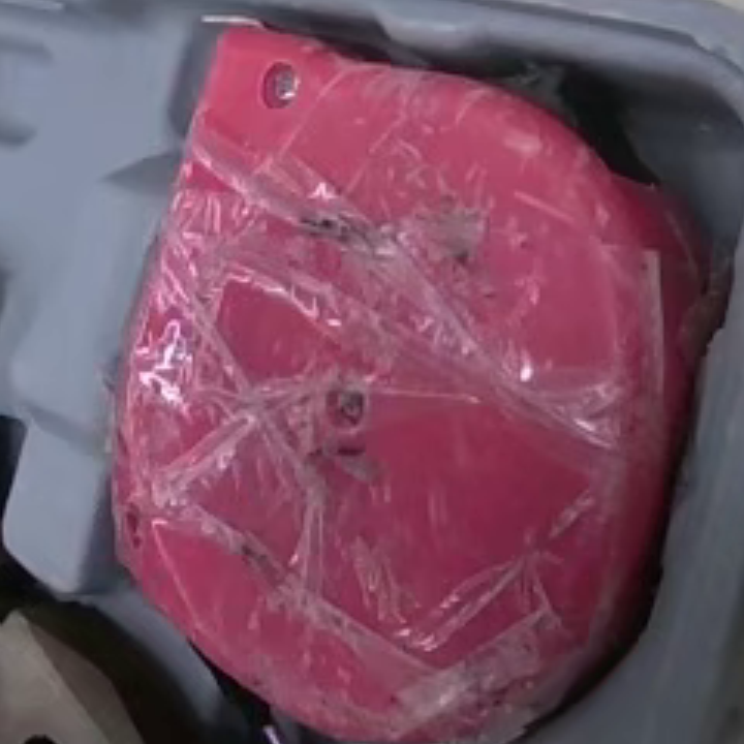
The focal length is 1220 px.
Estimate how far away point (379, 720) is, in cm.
9.6
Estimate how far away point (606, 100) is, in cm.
9.9
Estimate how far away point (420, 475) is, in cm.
9.7
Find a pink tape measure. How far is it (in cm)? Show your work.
Pixel: (389, 395)
Edges: (319, 731), (484, 82)
Size in pixels = √((484 − 319)² + (731 − 82)²) = 670 px
Physical size ≈ 5.5 cm
Distance = focal length × physical size ÷ size in pixels = 1220 × 5.5 ÷ 670 = 10.0 cm
